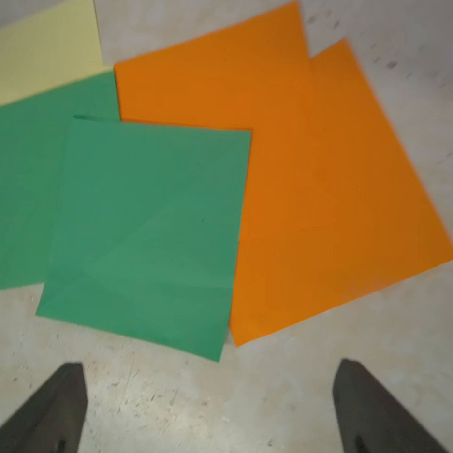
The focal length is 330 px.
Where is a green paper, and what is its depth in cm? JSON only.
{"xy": [153, 183], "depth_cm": 32.4}
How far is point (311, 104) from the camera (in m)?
0.29
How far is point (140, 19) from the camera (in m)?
0.35
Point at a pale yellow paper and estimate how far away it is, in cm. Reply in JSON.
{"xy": [43, 52], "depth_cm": 37.5}
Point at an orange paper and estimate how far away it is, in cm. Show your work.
Location: (343, 229)
Edge pixels: (212, 33), (347, 300)
Apparent size = sqrt((347 - 212)^2 + (300 - 33)^2) = 299 px
Actual size: about 26.0 cm
Distance = focal length * actual size / apparent size = 330 * 26.0 / 299 = 28.7 cm
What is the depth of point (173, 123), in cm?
32.5
